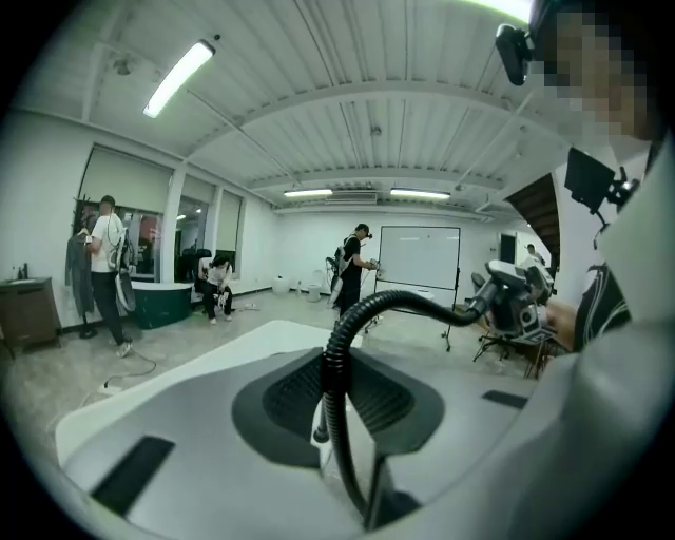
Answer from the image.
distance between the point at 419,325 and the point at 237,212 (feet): 15
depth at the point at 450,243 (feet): 6
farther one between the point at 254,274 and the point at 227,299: point at 254,274
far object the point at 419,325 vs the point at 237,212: point at 237,212
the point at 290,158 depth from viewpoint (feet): 8
